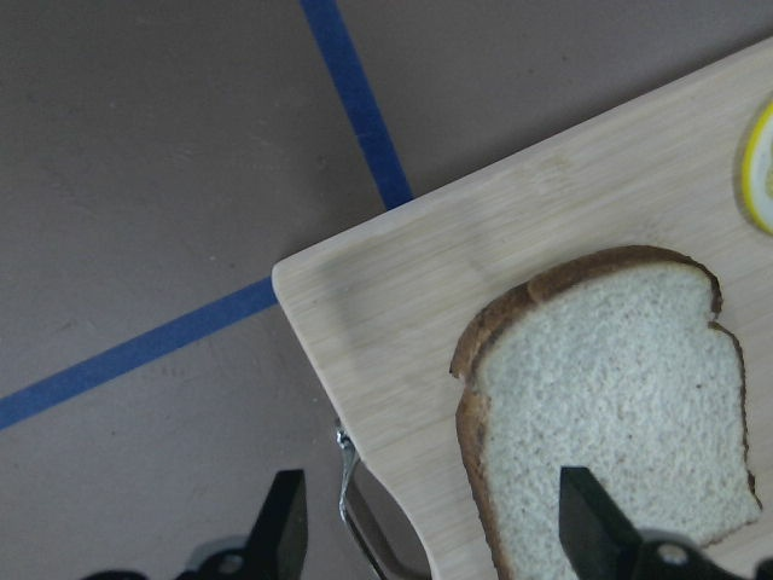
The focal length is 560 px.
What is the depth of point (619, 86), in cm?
18.8
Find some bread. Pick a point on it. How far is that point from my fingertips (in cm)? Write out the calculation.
Where the fingertips would meet: at (430, 492), depth ≈ 16.0 cm
Bread: at (602, 367), depth ≈ 19.1 cm
Ahead = object depth − fingertip depth = 19.1 − 16.0 = 3.1 cm
Right of the fingertips ≈ 6.0 cm
Down from the fingertips ≈ -3.1 cm
Straight-line distance = √(ahead² + right² + down²) = √(3.1² + 6.0² + (-3.1)²) = 7.4 cm
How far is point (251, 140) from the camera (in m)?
0.174
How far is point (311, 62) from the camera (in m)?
0.170
